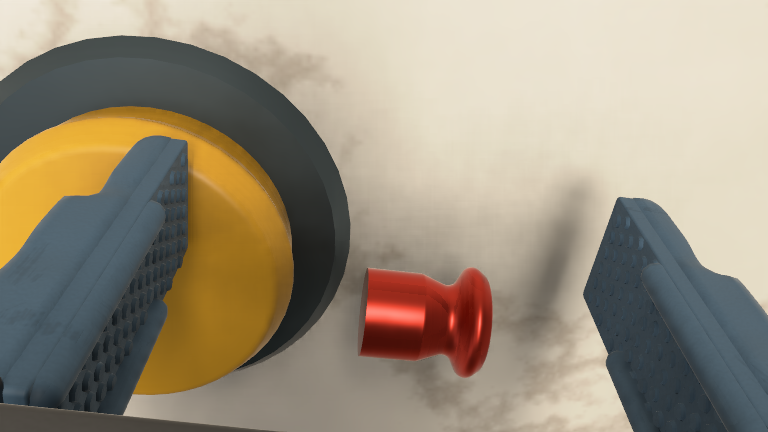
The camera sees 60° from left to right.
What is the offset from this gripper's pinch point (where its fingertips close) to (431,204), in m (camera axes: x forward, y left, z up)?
(0.034, -0.010, 0.005)

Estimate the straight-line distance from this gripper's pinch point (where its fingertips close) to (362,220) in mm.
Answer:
37

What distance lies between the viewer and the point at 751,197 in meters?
0.190

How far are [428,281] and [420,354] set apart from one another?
1.8 cm

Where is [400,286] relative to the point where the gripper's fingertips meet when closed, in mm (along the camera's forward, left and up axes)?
(7, -1, -16)

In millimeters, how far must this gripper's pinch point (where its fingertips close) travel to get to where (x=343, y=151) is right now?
35

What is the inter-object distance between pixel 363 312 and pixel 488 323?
3.1 centimetres

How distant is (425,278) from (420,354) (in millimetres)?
18

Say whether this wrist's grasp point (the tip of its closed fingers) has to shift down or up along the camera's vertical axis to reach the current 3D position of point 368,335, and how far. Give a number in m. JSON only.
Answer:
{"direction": "down", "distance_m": 0.027}

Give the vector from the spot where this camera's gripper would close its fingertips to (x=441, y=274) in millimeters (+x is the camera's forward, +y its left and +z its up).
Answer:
(45, -14, -16)

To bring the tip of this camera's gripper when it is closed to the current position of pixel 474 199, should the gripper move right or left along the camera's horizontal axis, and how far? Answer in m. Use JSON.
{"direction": "right", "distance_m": 0.022}

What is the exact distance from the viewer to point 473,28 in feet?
0.544

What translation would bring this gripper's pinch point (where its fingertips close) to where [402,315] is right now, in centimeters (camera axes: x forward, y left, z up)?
(0.3, -0.1, -2.2)

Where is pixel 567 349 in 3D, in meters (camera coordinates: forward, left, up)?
(0.212, -0.058, -0.042)

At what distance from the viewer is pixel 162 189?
0.418ft

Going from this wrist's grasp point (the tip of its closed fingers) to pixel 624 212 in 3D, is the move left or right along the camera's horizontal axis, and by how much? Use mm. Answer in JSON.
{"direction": "right", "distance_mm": 49}

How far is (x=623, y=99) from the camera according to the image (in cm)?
17.5

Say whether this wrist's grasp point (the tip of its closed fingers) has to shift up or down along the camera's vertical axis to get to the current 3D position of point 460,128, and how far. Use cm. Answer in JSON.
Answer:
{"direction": "up", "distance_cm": 2.5}

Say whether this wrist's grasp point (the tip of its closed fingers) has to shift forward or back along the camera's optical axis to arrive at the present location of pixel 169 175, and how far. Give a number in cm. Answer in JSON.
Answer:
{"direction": "back", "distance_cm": 2.2}

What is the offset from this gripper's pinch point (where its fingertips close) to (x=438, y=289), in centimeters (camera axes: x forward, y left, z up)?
(1.0, -1.0, -1.7)
